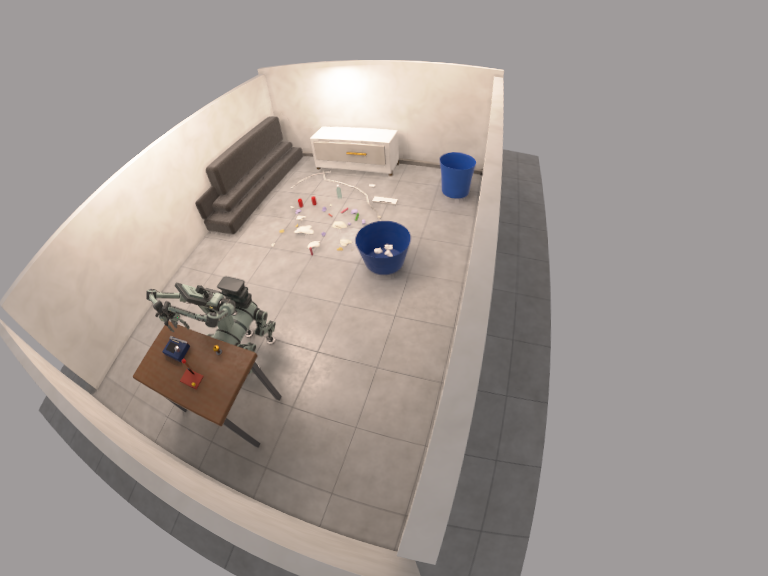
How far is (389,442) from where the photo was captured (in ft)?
8.583

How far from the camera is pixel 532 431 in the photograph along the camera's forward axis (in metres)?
2.566

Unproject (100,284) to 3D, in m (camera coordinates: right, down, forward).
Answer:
(-3.117, -0.038, 2.880)

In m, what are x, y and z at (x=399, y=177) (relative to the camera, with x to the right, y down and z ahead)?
(0.238, -1.693, 5.080)

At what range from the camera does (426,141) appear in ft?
16.446

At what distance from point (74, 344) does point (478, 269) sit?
3.955 m

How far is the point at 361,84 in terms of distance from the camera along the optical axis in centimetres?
454.3

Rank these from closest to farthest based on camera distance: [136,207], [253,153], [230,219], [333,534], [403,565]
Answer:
[403,565] < [333,534] < [136,207] < [230,219] < [253,153]

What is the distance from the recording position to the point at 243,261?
407.9cm

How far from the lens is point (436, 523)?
3.055 feet

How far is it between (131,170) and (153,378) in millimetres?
2411

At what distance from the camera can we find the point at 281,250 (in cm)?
415.9

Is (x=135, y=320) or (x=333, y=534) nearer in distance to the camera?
(x=333, y=534)

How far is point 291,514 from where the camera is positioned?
2233 mm

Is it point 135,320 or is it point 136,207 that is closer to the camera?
point 136,207

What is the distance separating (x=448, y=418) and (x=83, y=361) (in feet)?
12.775

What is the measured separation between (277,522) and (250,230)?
3.850 metres

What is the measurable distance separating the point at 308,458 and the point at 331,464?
201 millimetres

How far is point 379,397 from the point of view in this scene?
2883 mm

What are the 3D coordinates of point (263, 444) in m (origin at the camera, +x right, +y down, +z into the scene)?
(-1.036, 1.345, 2.621)

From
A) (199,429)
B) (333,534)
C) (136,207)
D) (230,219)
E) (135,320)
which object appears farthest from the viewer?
(230,219)

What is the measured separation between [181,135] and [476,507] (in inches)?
200.21

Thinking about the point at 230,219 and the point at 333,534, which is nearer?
the point at 333,534
